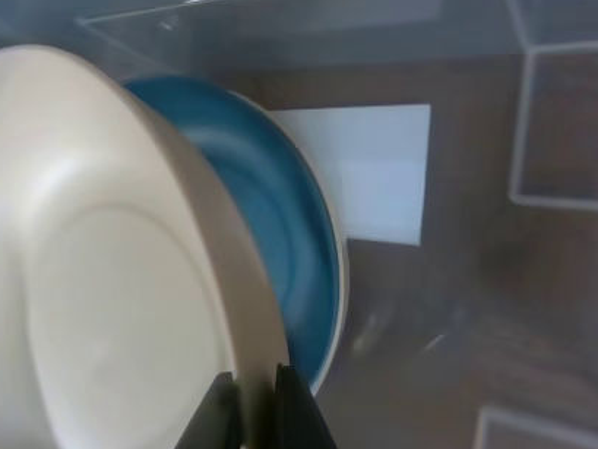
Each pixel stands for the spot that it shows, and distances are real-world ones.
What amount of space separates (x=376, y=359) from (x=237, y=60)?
0.197 meters

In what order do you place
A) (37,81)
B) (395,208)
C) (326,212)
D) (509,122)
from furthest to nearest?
(395,208) → (509,122) → (326,212) → (37,81)

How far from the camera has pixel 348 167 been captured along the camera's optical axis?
0.884ft

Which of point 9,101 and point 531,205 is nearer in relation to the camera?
point 9,101

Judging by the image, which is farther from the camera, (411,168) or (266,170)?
(411,168)

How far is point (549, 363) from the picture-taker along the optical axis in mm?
234

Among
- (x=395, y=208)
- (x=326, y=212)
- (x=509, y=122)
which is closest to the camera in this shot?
(x=326, y=212)

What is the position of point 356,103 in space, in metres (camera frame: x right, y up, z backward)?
(0.031, 0.067, -0.267)

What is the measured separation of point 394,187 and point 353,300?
67 mm

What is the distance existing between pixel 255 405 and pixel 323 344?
0.436 feet

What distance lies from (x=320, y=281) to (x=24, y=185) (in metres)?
0.144

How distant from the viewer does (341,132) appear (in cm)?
27.0

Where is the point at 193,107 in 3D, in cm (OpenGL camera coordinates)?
(-5.4, 5.9, -23.6)

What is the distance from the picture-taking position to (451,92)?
24.6cm

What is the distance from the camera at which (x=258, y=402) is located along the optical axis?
0.091 meters

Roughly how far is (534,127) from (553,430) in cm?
14.1

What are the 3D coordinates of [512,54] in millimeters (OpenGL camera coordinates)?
(100, 80, -234)

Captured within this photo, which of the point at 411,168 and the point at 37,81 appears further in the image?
the point at 411,168

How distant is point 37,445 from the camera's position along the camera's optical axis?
7.75 inches

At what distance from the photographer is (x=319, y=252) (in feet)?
0.722

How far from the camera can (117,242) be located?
0.195 metres

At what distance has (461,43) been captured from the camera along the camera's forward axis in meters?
0.244

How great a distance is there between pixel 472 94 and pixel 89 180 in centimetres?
18.6
